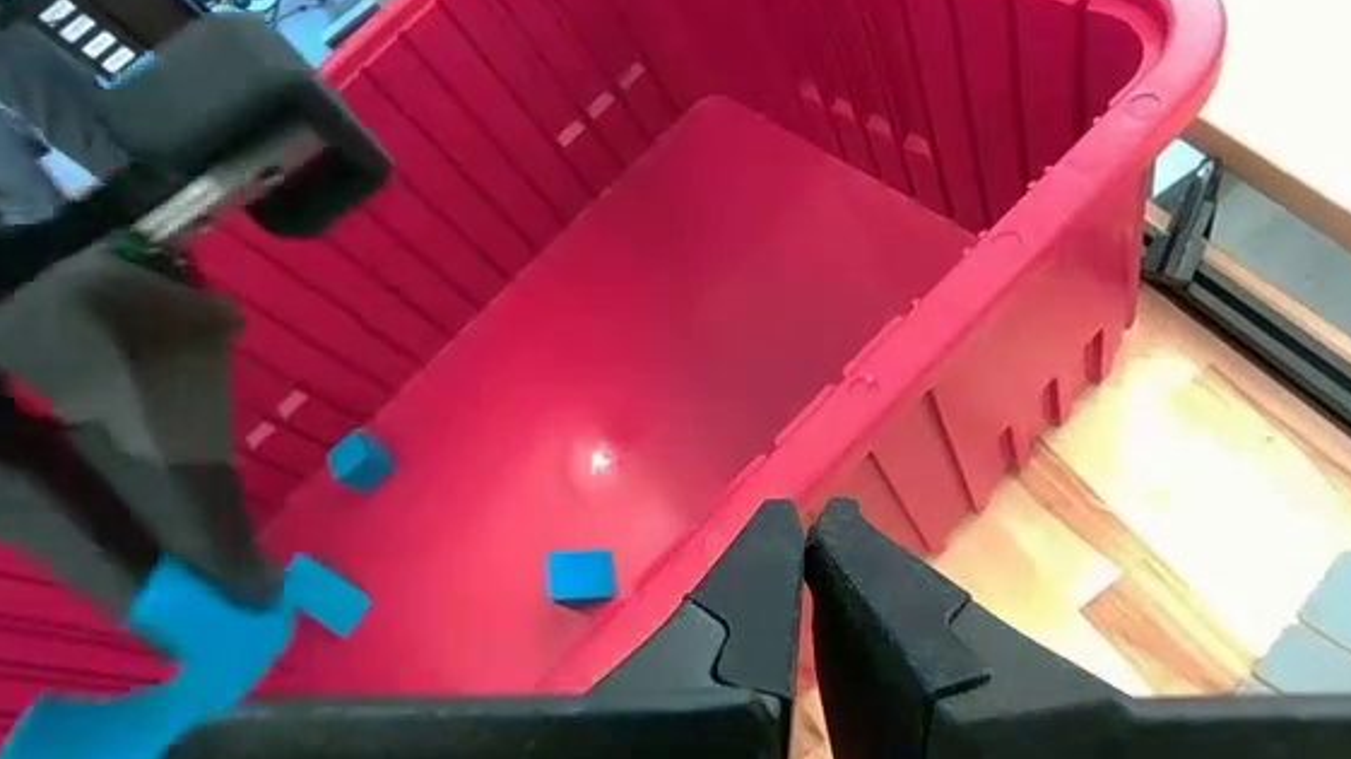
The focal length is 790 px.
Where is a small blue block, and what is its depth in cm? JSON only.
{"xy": [583, 574], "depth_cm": 38.8}
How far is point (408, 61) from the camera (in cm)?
39.1
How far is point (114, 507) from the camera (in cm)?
18.5
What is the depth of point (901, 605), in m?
0.073
